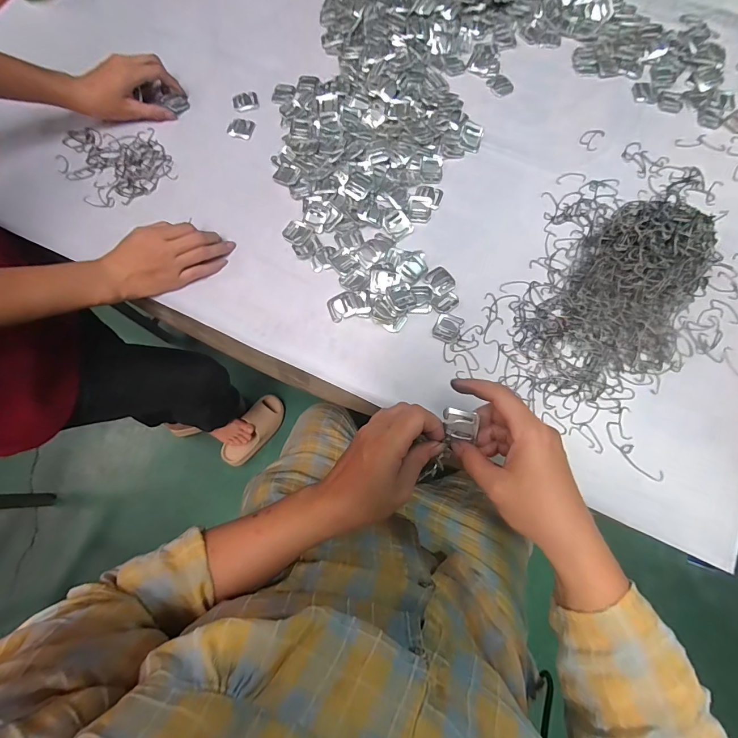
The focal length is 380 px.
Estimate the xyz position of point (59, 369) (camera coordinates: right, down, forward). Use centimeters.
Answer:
(-43.7, 0.1, 53.2)

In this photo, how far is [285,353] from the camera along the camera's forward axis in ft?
1.414

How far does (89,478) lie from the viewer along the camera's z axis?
3.904 feet

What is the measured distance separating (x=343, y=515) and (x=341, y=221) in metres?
0.354

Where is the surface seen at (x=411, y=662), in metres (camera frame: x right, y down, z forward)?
(0.024, 0.164, 0.211)

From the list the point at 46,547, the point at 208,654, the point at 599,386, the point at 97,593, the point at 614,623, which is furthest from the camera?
the point at 46,547

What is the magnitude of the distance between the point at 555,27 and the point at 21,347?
865 mm

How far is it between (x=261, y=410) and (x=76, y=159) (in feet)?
2.506

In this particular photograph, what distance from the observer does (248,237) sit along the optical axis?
0.485 metres

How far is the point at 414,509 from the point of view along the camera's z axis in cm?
50.3

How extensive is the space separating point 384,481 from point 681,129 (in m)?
0.618

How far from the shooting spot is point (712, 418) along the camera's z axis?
406 millimetres

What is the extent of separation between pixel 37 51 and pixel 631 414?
3.196 feet

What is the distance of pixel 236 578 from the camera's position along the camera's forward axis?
0.297 metres

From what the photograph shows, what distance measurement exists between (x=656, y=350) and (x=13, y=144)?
874 mm

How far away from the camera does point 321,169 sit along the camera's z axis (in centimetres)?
50.0

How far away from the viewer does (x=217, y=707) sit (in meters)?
0.179

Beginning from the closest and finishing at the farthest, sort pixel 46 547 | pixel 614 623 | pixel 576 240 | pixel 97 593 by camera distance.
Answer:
pixel 614 623
pixel 97 593
pixel 576 240
pixel 46 547

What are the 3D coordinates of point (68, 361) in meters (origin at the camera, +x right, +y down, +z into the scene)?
(-0.432, -0.010, 0.542)

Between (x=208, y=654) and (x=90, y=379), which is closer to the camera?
(x=208, y=654)

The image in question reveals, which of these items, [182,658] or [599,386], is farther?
[599,386]

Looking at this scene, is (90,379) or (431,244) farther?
(90,379)

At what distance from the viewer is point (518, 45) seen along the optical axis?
1.827ft
